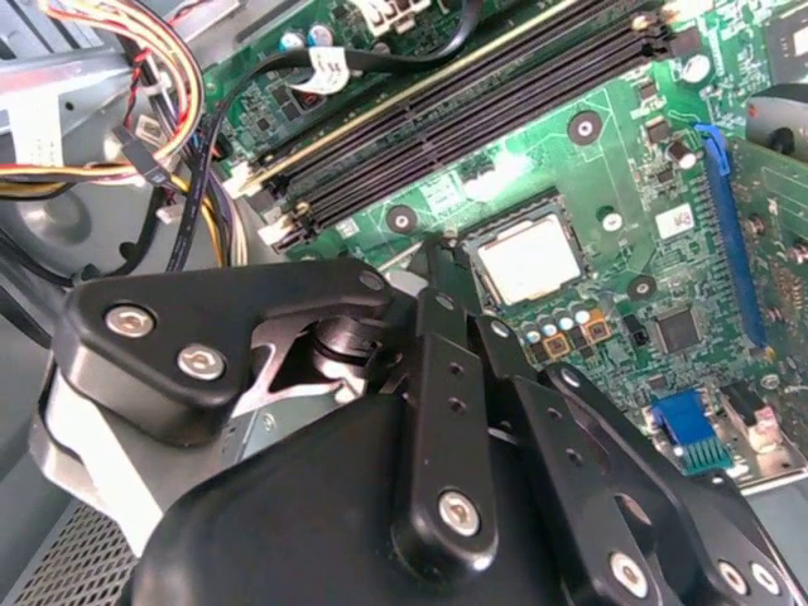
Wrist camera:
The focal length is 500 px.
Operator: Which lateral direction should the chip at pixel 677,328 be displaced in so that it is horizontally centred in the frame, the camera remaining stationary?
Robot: left
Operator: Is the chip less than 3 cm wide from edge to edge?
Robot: yes
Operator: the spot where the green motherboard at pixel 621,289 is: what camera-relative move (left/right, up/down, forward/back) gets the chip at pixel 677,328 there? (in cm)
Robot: left: 2.8 cm, then up: 1.7 cm, then back: 0.7 cm
